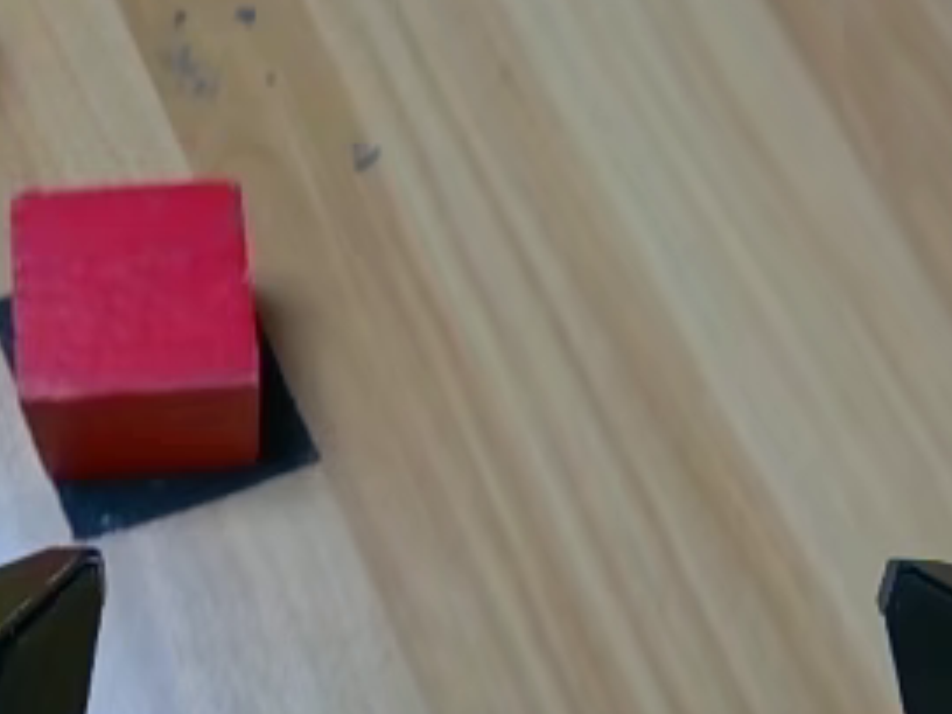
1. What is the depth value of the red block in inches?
The camera is 9.0 inches from the red block.
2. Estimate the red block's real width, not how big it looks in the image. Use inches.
My estimate is 1.6 inches.
